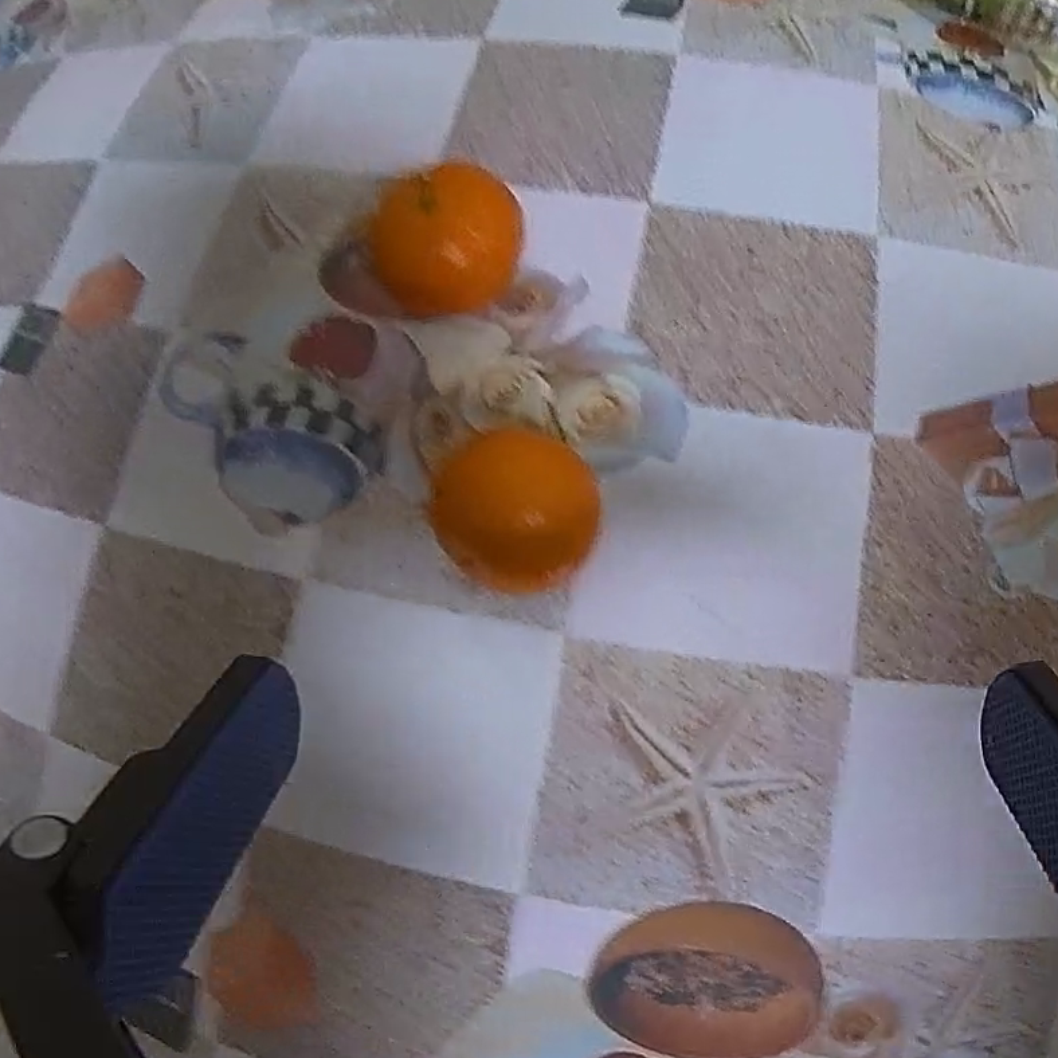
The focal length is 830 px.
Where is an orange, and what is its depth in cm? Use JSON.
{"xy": [443, 235], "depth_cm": 19.4}
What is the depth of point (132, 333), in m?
0.219
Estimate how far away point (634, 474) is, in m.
0.201
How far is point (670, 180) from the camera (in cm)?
23.7
